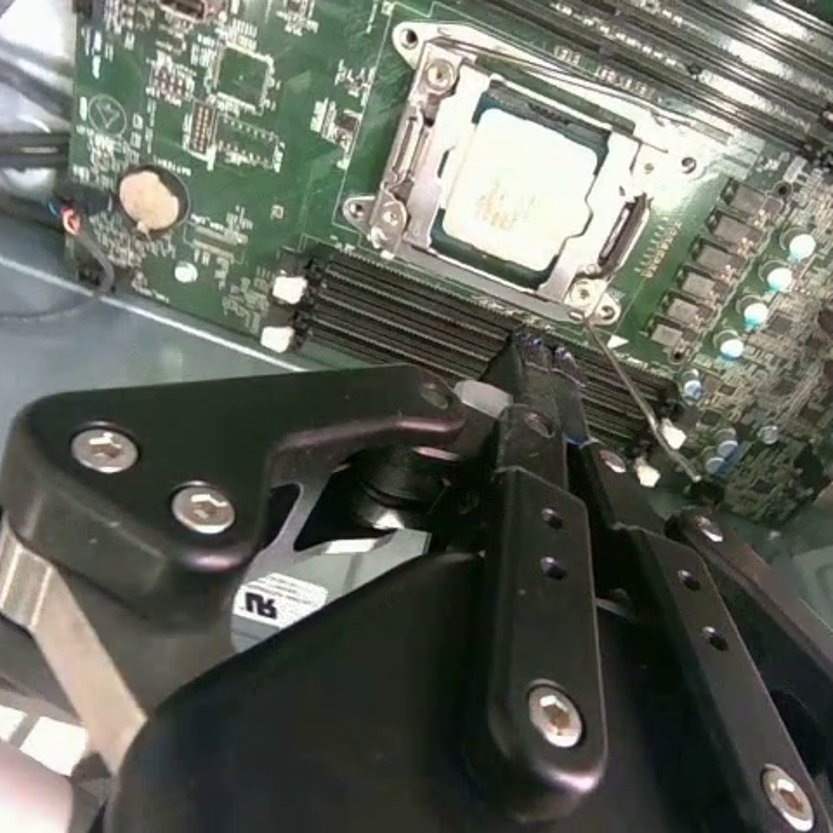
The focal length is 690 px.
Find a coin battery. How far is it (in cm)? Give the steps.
Location: (148, 196)
Edges: (126, 217), (176, 178)
Span in the image = sqrt((176 - 126)^2 + (217 - 178)^2) = 63 px
Physical span: about 2.2 cm
Depth = focal length * physical span / span in the image = 690 * 2.2 / 63 = 24.1 cm
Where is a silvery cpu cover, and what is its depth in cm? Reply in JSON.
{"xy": [405, 160], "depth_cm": 21.7}
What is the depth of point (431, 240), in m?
0.231
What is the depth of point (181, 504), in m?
0.068
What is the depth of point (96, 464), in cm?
6.7
